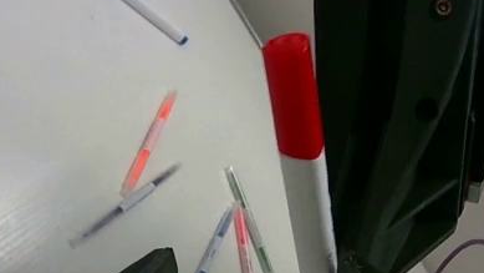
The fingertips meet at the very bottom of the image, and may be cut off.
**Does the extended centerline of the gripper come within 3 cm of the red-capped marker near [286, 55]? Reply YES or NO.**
NO

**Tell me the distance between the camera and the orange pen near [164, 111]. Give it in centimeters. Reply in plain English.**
Roughly 52.4 cm.

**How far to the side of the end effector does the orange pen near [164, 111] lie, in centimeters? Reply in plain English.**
Maybe 10.7 cm left.

